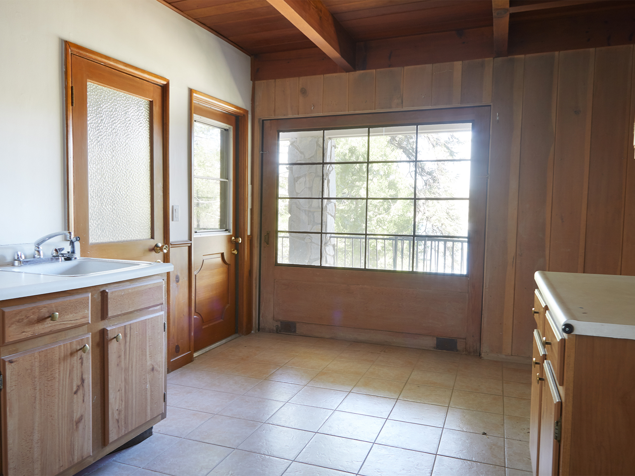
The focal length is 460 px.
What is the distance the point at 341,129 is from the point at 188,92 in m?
1.32

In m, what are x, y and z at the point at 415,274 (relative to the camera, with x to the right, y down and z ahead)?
(0.80, 0.30, 3.77)

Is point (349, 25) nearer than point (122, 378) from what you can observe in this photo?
No

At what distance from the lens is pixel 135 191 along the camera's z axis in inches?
113

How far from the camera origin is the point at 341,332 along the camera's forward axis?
4003mm

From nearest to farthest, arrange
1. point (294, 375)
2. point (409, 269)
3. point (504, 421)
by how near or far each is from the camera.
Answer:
1. point (504, 421)
2. point (294, 375)
3. point (409, 269)

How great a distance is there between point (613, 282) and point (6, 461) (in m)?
2.33

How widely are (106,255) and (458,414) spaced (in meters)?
2.20

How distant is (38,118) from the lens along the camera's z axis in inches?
87.4

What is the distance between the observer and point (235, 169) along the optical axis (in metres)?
4.00

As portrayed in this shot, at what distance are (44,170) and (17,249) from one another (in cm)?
42

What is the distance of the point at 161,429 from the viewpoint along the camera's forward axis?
92.3 inches

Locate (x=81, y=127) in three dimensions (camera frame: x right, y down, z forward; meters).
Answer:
(-1.27, -0.59, 2.44)

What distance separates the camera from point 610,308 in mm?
1318

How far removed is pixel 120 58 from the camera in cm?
268

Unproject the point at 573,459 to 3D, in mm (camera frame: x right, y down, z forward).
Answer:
(665, 576, 1200)

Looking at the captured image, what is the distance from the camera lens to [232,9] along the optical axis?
3.17 meters

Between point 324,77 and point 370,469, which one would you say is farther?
point 324,77

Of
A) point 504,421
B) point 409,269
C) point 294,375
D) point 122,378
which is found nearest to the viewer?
point 122,378

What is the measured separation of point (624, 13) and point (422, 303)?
2.48 m

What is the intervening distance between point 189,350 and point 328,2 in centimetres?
264

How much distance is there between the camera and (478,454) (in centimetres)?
216

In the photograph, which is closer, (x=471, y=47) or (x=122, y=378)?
(x=122, y=378)
